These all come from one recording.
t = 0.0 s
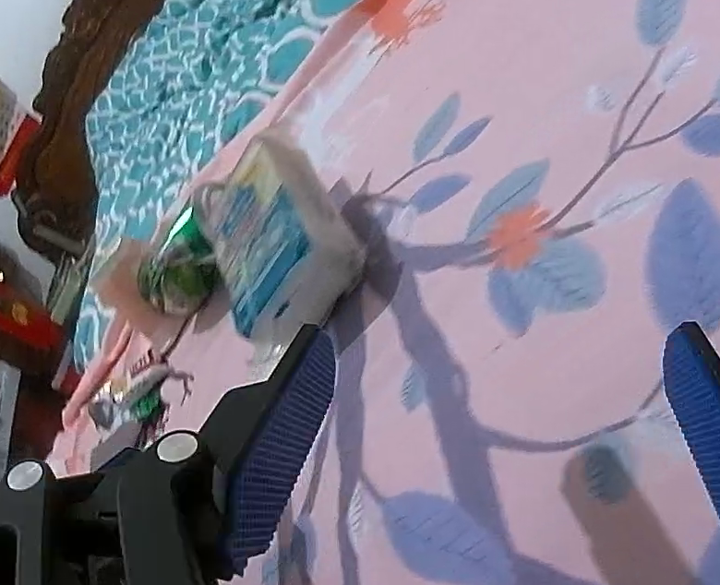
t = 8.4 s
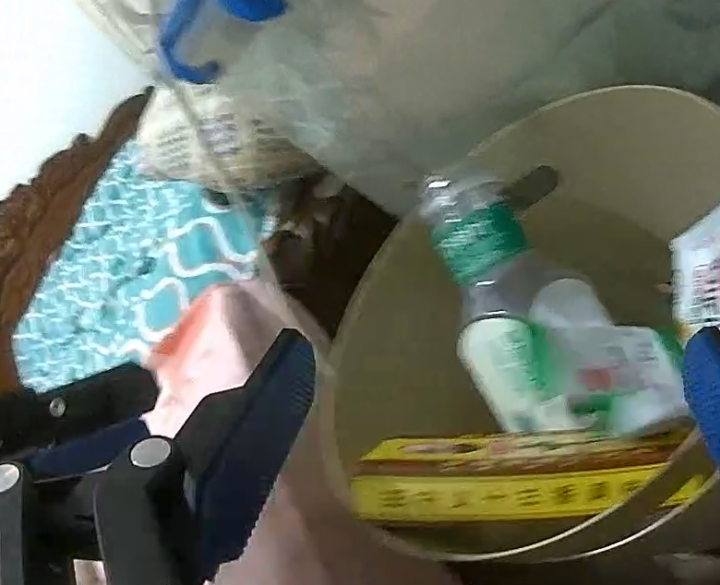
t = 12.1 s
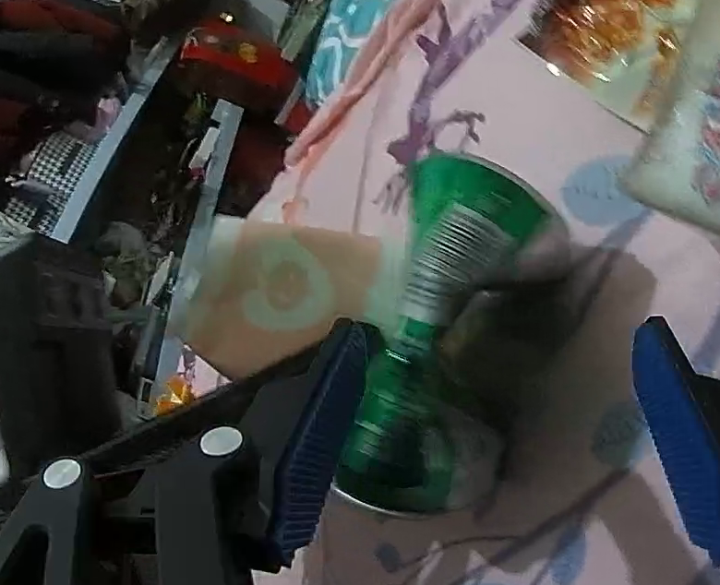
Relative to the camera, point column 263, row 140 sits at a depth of 84.1 inches.
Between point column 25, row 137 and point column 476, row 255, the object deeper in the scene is point column 25, row 137.
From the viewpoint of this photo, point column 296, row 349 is 8.1 inches away.
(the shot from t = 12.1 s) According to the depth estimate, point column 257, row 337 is 8.1 inches from the camera.
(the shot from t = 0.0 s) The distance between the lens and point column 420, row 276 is 9.1 inches.
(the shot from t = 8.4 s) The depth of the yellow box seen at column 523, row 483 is 7.0 inches.
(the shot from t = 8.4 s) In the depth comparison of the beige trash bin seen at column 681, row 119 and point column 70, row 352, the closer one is the beige trash bin seen at column 681, row 119.
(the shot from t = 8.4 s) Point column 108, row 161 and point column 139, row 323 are 69.5 inches apart.
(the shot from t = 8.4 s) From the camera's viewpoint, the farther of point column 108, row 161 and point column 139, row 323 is point column 108, row 161.
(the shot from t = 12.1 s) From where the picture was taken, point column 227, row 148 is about 74.9 inches away.
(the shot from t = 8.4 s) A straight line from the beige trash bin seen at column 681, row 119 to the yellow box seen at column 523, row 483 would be 6.0 inches long.
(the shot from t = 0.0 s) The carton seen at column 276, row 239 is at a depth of 9.8 inches.
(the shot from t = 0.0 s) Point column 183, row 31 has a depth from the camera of 69.5 inches.
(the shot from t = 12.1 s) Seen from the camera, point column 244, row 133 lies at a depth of 82.4 inches.
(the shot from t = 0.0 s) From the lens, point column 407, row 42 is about 15.6 inches away.
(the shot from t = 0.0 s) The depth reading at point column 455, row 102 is 11.1 inches.
